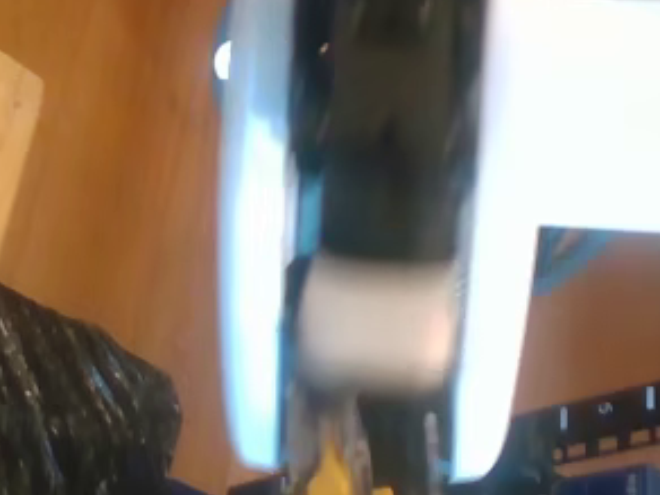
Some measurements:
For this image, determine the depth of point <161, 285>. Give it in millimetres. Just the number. 1935
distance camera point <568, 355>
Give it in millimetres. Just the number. 2717
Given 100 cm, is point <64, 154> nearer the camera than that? Nope.
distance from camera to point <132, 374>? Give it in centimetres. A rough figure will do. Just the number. 66
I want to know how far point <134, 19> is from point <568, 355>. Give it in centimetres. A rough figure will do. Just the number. 117
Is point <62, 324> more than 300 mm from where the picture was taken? Yep.
